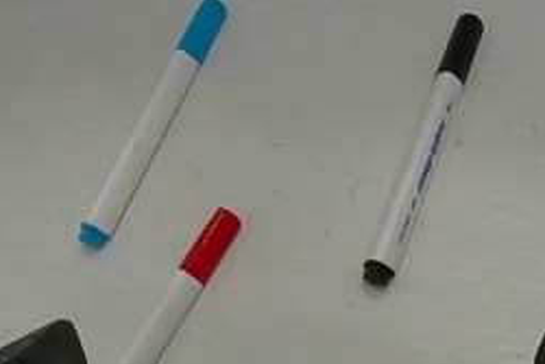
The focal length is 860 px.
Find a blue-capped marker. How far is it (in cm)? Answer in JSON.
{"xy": [97, 229], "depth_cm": 34.8}
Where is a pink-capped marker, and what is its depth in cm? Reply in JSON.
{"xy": [199, 264], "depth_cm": 33.8}
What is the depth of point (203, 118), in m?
0.368
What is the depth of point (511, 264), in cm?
32.9
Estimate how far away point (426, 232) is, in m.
0.338
